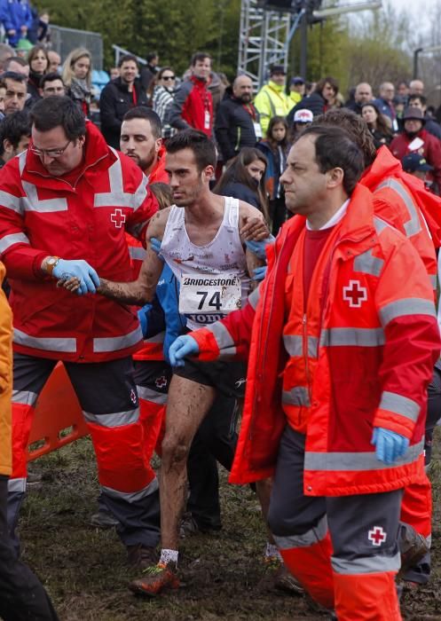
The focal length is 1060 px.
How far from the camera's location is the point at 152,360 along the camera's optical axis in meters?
5.89

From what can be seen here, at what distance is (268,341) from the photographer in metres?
4.01

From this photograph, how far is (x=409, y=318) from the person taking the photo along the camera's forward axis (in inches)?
139

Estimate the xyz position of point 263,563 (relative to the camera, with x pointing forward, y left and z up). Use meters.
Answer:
(5.34, -0.22, -1.28)

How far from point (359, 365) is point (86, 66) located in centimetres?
818

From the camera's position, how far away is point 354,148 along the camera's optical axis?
3959 mm

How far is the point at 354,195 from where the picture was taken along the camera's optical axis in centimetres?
389

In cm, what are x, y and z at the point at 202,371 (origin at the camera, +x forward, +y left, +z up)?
(507, 9, -29)

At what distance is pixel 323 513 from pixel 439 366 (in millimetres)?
1341

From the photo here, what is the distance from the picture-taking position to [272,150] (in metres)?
13.2

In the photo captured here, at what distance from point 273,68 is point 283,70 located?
225mm

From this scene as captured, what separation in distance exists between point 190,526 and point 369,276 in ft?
8.72

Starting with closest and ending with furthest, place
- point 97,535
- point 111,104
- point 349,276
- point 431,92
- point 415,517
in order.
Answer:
point 349,276 < point 415,517 < point 97,535 < point 111,104 < point 431,92

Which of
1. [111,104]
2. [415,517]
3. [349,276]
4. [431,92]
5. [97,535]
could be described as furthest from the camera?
[431,92]

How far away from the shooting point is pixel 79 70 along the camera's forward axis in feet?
36.6

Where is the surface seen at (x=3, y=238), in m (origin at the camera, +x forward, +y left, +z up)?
(4.96, 1.02, 0.34)

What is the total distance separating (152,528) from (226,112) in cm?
838

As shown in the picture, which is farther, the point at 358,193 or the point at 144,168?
the point at 144,168

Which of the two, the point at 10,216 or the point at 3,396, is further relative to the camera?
the point at 10,216

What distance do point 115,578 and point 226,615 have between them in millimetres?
669

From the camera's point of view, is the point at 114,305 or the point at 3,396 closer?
the point at 3,396

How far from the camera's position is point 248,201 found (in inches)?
249

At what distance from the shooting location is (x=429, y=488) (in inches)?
187
